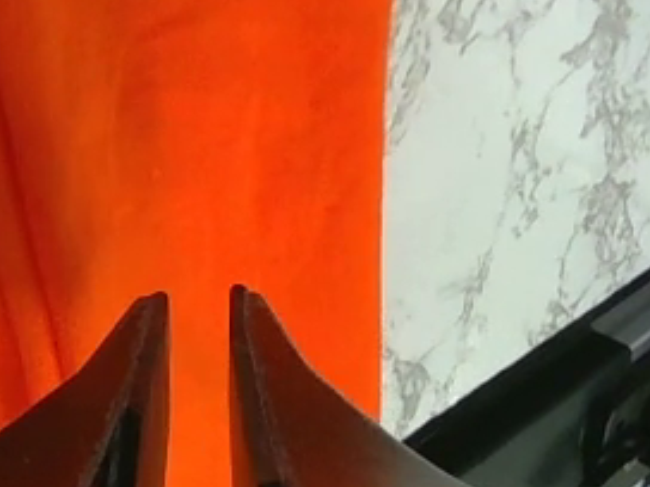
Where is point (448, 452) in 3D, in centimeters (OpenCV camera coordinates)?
(4.2, 7.3, 34.0)

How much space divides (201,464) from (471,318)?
0.379ft

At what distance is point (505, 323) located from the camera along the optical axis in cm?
32.0

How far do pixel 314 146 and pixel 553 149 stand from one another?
0.11 metres

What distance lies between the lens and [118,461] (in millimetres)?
83

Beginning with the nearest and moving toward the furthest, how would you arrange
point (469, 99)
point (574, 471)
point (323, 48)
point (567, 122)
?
point (323, 48) < point (469, 99) < point (567, 122) < point (574, 471)

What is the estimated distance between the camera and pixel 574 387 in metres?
0.38

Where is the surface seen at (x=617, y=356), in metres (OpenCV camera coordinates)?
(0.115, 0.045, 0.393)

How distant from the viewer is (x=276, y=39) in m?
0.19

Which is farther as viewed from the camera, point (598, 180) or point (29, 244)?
point (598, 180)

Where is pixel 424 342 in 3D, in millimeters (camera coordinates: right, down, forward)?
(29, 30, 290)

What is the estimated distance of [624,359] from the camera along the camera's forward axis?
0.40m

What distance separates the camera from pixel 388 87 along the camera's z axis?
0.23m

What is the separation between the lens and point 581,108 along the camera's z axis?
29.5 centimetres

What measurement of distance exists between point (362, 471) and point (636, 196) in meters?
0.29

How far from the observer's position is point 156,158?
181 mm

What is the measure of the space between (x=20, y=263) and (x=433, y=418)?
0.640ft

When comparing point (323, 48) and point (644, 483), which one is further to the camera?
point (644, 483)

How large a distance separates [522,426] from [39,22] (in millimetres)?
264

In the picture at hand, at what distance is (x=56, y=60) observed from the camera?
0.15 meters

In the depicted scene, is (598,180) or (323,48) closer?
(323,48)

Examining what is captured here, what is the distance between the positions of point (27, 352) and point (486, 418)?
0.22m

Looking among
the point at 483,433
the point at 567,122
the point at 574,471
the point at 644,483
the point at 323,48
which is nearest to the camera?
the point at 323,48
